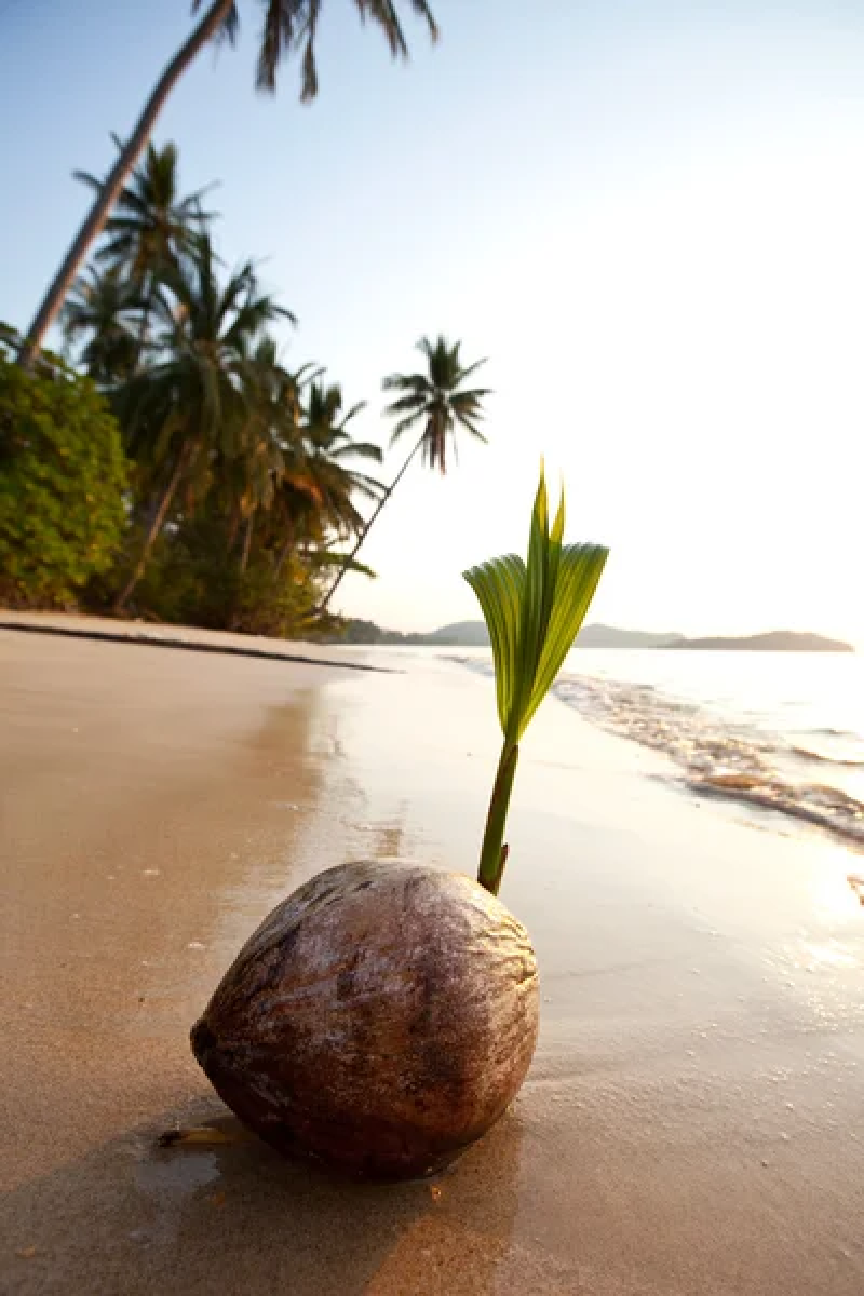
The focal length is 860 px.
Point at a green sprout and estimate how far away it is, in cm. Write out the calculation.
Pixel: (530, 642)
Edges: (487, 888), (543, 474)
Apparent size = sqrt((543 - 487)^2 + (888 - 474)^2) = 418 px
Real size: about 31.2 cm
Distance from the camera = focal length * real size / apparent size = 860 * 31.2 / 418 = 64.2 cm
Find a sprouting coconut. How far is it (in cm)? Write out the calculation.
Pixel: (407, 947)
Edges: (316, 1154), (562, 500)
Apparent size = sqrt((562 - 316)^2 + (1154 - 500)^2) = 699 px
Real size: about 38.1 cm
Distance from the camera = focal length * real size / apparent size = 860 * 38.1 / 699 = 46.9 cm
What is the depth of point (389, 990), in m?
0.457
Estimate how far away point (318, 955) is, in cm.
47.2
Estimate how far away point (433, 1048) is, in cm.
45.3
